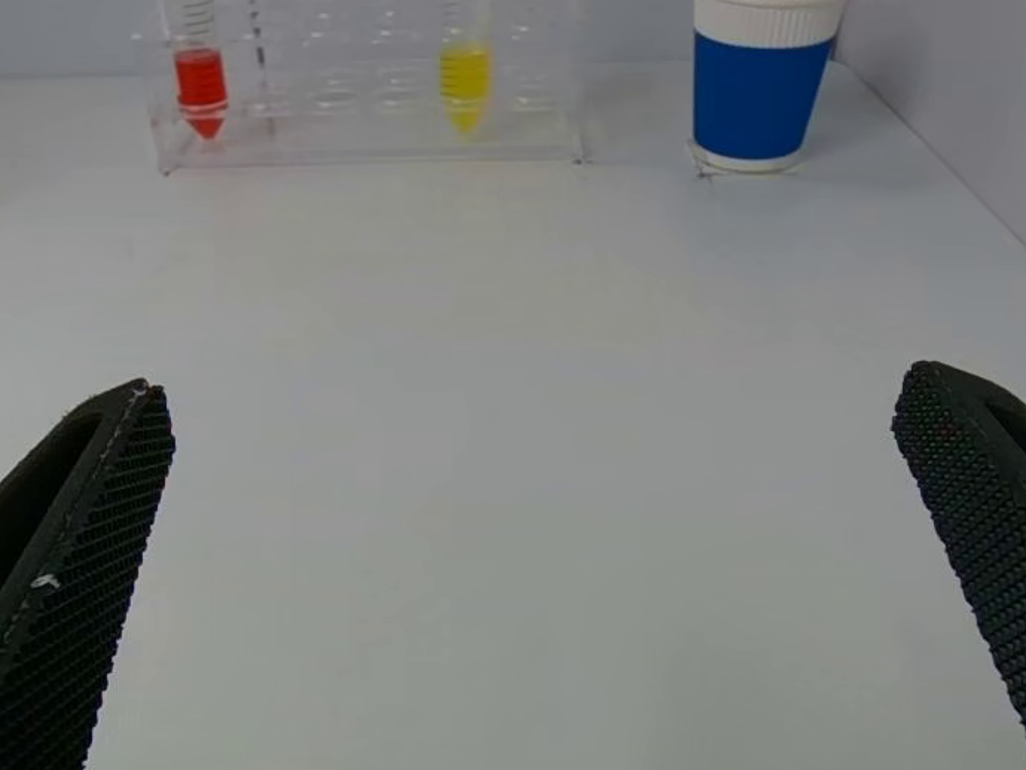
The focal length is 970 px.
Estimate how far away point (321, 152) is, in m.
0.55
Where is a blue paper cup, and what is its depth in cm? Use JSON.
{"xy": [753, 104], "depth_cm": 49.1}
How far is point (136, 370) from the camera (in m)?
0.39
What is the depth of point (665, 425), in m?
0.35
